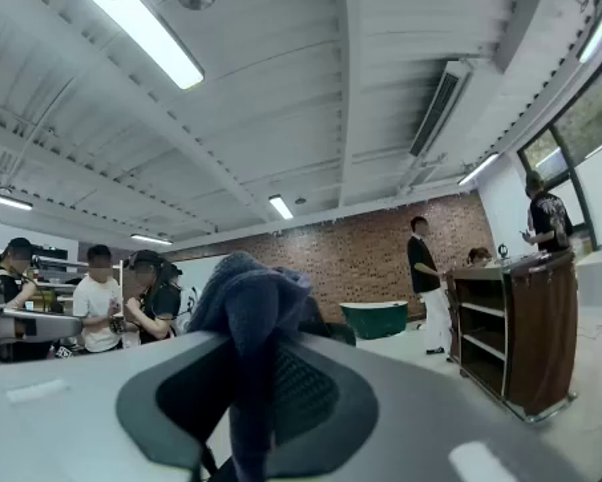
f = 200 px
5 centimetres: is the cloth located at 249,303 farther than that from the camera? Yes
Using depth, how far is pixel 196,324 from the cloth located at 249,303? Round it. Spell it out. Three centimetres
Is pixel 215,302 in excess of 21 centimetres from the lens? No
